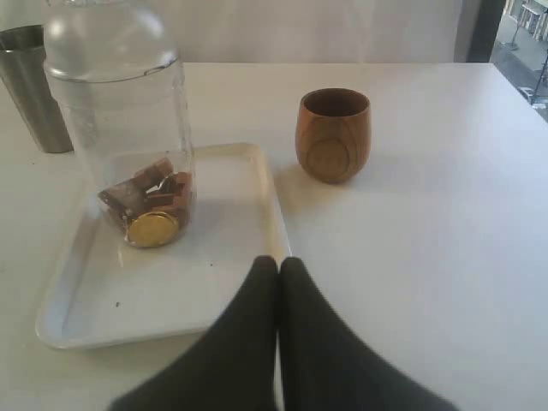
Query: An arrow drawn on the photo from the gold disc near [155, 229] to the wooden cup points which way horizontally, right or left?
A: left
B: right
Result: B
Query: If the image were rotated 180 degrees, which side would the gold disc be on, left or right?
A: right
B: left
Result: A
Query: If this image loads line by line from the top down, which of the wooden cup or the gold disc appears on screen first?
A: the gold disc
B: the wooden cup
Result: B
